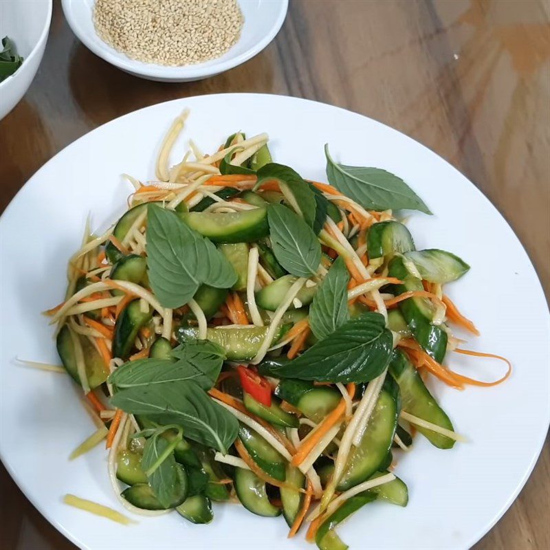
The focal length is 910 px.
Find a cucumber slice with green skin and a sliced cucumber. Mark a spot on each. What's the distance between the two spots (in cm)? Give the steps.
Cucumber slice with green skin: at (232, 339), depth ≈ 46.9 cm
Sliced cucumber: at (373, 438), depth ≈ 45.7 cm
Difference in the image plane ≈ 8.7 cm
Depth difference = 46.9 - 45.7 = 1.2 cm
Total distance = √(difference in the image plane² + depth difference²) = √(8.7² + 1.2²) = 8.8 cm
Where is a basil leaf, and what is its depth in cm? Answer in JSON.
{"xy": [182, 410], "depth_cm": 42.9}
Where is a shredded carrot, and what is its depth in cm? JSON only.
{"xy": [322, 429], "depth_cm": 45.9}
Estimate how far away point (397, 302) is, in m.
0.495
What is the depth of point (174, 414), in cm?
43.0
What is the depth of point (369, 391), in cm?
46.4
